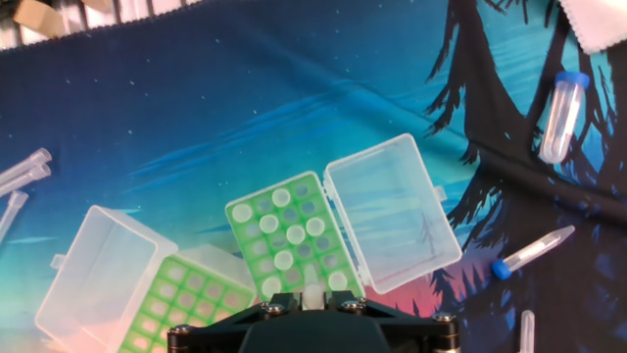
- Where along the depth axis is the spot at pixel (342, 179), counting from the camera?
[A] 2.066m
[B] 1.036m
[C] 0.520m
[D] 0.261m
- C
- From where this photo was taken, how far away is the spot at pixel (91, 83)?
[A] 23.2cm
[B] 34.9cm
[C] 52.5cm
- C
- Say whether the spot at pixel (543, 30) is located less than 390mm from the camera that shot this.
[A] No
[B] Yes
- A
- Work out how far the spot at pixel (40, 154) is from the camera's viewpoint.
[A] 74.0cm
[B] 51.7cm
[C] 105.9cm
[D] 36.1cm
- B
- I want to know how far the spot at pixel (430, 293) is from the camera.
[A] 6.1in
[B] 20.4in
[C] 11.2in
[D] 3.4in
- B
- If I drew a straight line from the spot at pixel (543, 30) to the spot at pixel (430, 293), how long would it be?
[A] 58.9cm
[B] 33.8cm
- B
